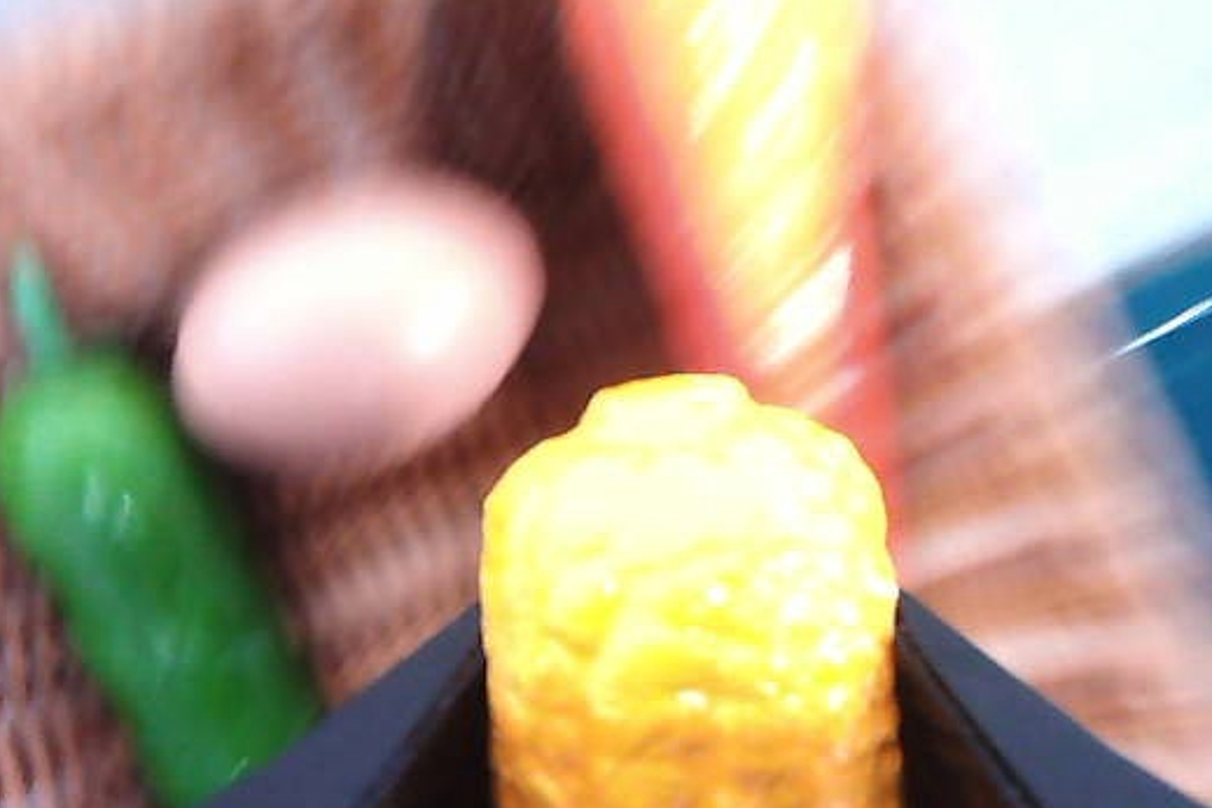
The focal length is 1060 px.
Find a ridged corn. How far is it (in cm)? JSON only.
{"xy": [692, 657], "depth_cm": 8.8}
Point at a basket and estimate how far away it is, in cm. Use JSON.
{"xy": [71, 131], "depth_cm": 17.2}
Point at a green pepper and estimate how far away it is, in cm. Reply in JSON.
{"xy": [143, 554], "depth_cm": 17.3}
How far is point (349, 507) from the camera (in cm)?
20.1
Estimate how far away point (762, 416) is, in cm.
10.3
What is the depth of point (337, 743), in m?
0.088
